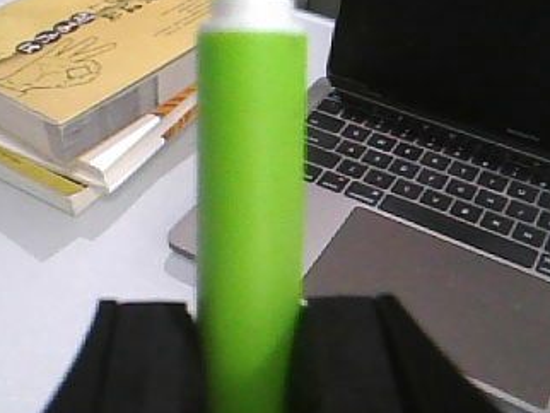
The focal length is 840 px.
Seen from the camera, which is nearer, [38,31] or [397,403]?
[397,403]

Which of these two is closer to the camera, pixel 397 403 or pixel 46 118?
pixel 397 403

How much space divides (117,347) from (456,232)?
42.8 cm

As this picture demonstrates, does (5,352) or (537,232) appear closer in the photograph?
(5,352)

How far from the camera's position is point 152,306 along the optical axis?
0.360 ft

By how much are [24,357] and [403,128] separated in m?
0.29

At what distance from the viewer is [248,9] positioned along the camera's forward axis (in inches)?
3.98

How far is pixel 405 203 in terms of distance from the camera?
1.724ft

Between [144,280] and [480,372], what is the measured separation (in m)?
0.19

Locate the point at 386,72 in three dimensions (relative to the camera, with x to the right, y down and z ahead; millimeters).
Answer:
(81, -97, 605)

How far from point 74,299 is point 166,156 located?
13.6cm

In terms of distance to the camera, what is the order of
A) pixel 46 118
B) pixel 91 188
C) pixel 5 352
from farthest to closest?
1. pixel 91 188
2. pixel 46 118
3. pixel 5 352

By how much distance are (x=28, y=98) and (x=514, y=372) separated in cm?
30.7

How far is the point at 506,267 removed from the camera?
0.49m

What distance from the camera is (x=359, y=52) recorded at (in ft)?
2.00

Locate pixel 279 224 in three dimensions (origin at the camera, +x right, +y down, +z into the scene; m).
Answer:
(0.001, 0.002, 0.106)

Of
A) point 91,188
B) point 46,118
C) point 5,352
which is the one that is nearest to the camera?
point 5,352

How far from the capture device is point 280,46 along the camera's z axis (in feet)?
0.33

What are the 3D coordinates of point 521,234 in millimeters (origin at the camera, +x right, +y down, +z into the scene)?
(146, 16, 512)

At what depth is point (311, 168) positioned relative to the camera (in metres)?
0.55

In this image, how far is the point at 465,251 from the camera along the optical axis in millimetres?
498

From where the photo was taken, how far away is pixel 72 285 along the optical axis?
18.57 inches

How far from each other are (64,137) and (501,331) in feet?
0.86
